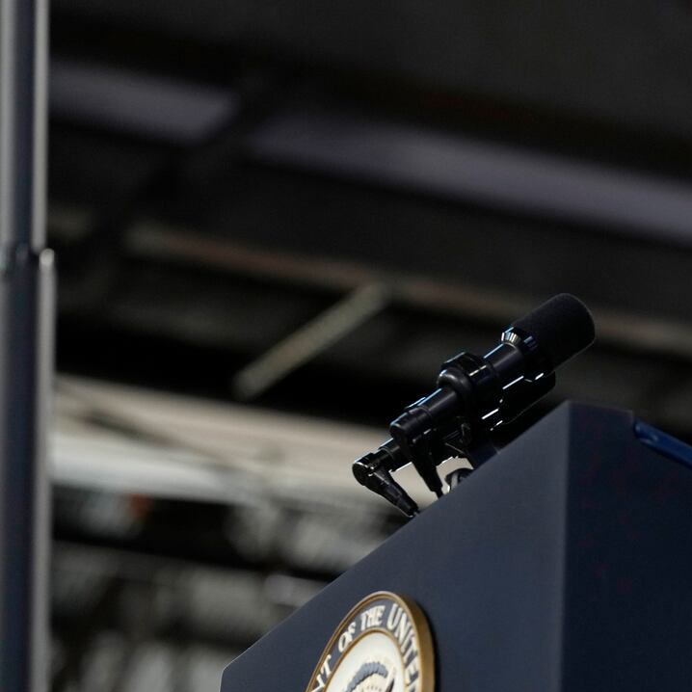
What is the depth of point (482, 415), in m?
5.82
